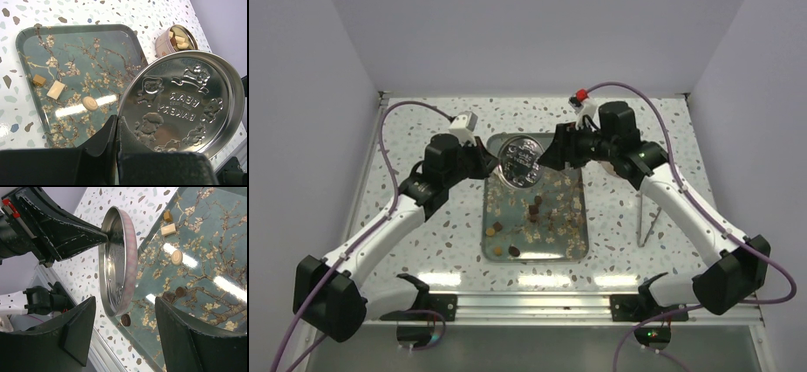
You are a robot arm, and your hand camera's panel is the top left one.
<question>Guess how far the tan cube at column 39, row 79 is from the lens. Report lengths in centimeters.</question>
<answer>The camera is 28.9 centimeters from the tan cube at column 39, row 79.</answer>
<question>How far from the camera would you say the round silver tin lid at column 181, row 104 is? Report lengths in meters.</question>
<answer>The round silver tin lid at column 181, row 104 sits about 0.159 meters away.</answer>
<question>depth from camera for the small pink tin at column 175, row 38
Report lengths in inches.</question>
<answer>The small pink tin at column 175, row 38 sits about 20.9 inches away.</answer>
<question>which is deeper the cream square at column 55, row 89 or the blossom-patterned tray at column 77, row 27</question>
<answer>The blossom-patterned tray is farther.</answer>
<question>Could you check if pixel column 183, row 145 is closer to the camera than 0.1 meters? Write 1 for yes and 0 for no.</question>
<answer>0</answer>
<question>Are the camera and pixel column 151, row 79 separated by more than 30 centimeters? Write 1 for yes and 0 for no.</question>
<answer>0</answer>
